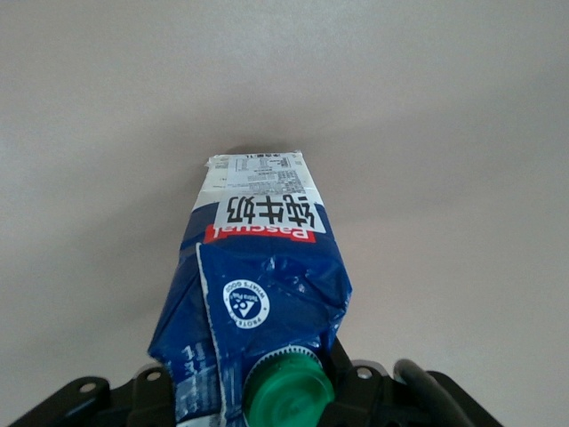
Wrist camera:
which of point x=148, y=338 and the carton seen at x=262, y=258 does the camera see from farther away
Point x=148, y=338.

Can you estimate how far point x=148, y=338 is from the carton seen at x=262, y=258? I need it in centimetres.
27.6 cm.

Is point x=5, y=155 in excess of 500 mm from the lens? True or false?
False.

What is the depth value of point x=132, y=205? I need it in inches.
11.7 in.

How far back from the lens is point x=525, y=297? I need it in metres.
0.374 m.

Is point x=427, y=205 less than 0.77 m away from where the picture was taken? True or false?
True.

